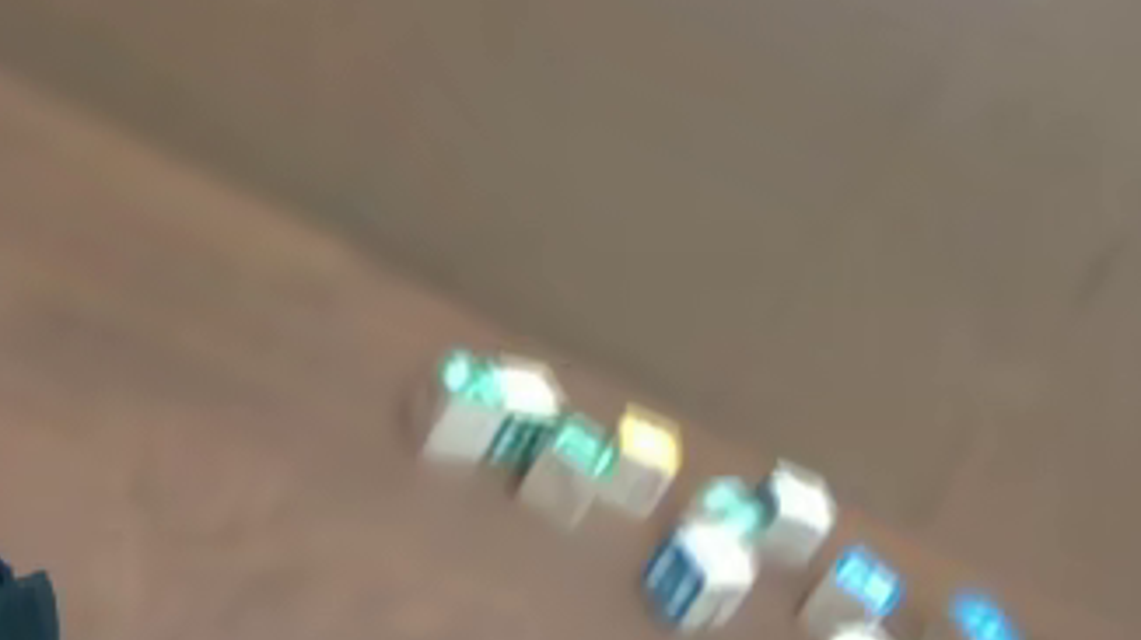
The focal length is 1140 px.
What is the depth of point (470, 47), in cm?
60.8
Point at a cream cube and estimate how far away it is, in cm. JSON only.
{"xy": [645, 470], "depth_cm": 52.1}
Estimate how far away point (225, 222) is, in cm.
58.1
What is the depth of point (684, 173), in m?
0.623
